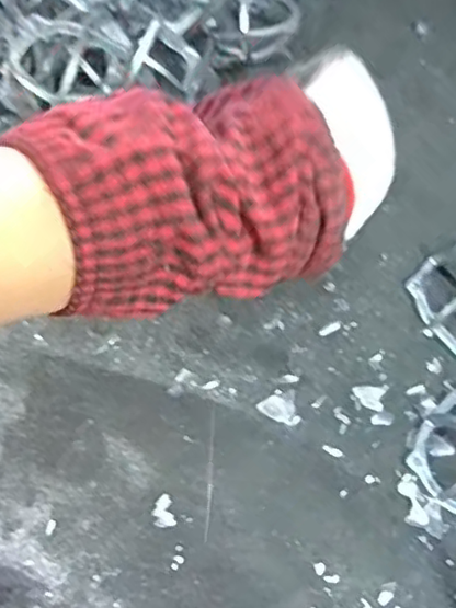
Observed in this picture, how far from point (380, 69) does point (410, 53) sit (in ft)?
0.111

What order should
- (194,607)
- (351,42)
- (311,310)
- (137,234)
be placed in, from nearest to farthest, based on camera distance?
(137,234) → (194,607) → (311,310) → (351,42)

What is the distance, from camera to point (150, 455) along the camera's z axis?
458 mm

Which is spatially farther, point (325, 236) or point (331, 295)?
point (331, 295)

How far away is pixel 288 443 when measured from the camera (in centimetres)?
46.3

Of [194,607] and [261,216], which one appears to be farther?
[194,607]

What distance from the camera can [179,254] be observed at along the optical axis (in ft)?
1.035

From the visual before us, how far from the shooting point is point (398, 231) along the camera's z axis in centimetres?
54.5

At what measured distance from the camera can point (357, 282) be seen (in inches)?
20.72

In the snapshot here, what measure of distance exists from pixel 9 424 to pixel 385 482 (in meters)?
0.266

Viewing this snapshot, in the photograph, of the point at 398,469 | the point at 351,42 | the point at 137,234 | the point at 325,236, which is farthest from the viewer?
the point at 351,42

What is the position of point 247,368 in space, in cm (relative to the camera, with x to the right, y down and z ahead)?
(1.4, 4.8, 48.5)

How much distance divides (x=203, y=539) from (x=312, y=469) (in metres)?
0.089

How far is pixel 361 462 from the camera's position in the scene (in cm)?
46.1

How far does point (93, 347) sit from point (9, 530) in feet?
0.454

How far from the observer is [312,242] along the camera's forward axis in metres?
0.339

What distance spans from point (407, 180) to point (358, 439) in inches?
8.78

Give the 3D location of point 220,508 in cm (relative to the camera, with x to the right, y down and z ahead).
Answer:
(-0.5, 13.9, 44.4)

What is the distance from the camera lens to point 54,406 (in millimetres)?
468

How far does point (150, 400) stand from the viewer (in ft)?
1.547

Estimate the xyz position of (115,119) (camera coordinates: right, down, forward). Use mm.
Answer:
(-51, -82, 311)

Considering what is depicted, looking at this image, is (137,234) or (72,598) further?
(72,598)

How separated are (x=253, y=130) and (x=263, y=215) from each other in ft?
0.145
